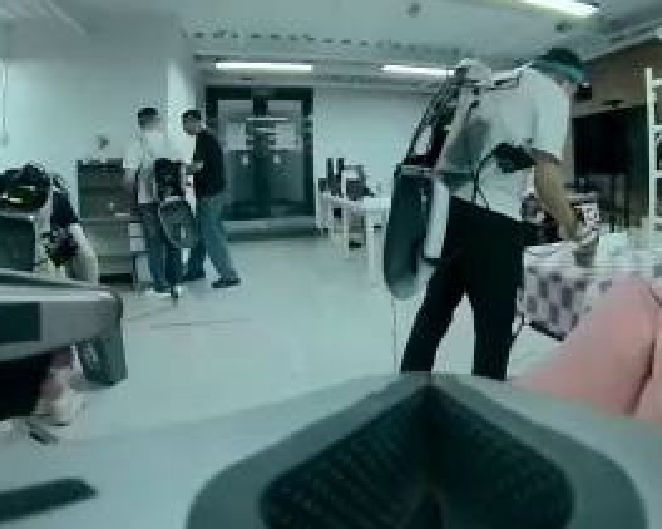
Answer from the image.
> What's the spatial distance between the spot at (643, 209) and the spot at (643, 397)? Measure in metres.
around 3.73 m
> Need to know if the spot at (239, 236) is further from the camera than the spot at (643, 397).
yes
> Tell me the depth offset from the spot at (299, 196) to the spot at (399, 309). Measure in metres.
around -2.46 m
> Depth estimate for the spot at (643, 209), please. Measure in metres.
around 2.96 m
